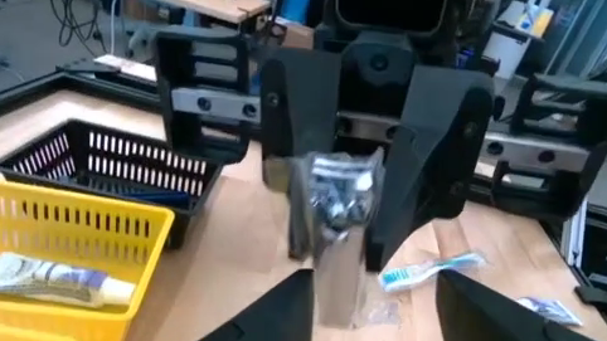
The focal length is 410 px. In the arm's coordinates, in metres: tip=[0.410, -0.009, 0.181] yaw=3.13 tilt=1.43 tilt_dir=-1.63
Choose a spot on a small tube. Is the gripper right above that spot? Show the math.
Small tube: at (17, 274)
Spot straight below the gripper: below the picture
Offset right in the picture ≈ -0.197 m
Offset up in the picture ≈ 0.138 m
Picture right, in the arm's axes = (cos(yaw), sin(yaw)) = (cos(3.13), sin(3.13)) = (-1.000, 0.012)
Picture up, in the arm's axes = (-sin(yaw), cos(yaw)) = (-0.012, -1.000)
Move = offset right * picture right + offset up * picture up = -0.197 * (-1.000, 0.012) + 0.138 * (-0.012, -1.000) = (0.195, -0.140) m
Goal = tip + move = (0.410, -0.009) + (0.195, -0.140) = (0.605, -0.149) m
Distance to move = sqrt(0.195^2 + (-0.140)^2) = 0.240 m
Lined up (within 0.02 m)? 0.240 >= 0.02, so no
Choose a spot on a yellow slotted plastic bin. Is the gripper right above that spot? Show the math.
Yellow slotted plastic bin: at (87, 230)
Spot straight below the gripper: below the picture
Offset right in the picture ≈ -0.173 m
Offset up in the picture ≈ 0.184 m
Picture right, in the arm's axes = (cos(yaw), sin(yaw)) = (cos(3.13), sin(3.13)) = (-1.000, 0.012)
Picture up, in the arm's axes = (-sin(yaw), cos(yaw)) = (-0.012, -1.000)
Move = offset right * picture right + offset up * picture up = -0.173 * (-1.000, 0.012) + 0.184 * (-0.012, -1.000) = (0.171, -0.186) m
Goal = tip + move = (0.410, -0.009) + (0.171, -0.186) = (0.581, -0.195) m
Distance to move = sqrt(0.171^2 + (-0.186)^2) = 0.253 m
Lined up (within 0.02 m)? 0.253 >= 0.02, so no
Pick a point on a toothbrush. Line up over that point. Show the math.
Toothbrush: at (401, 278)
Spot straight below the gripper: below the picture
Offset right in the picture ≈ 0.097 m
Offset up in the picture ≈ 0.243 m
Picture right, in the arm's axes = (cos(yaw), sin(yaw)) = (cos(3.13), sin(3.13)) = (-1.000, 0.012)
Picture up, in the arm's axes = (-sin(yaw), cos(yaw)) = (-0.012, -1.000)
Move = offset right * picture right + offset up * picture up = 0.097 * (-1.000, 0.012) + 0.243 * (-0.012, -1.000) = (-0.100, -0.242) m
Goal = tip + move = (0.410, -0.009) + (-0.100, -0.242) = (0.310, -0.251) m
Distance to move = sqrt((-0.100)^2 + (-0.242)^2) = 0.262 m
Lined up before the move (within 0.02 m)? 0.262 >= 0.02, so no
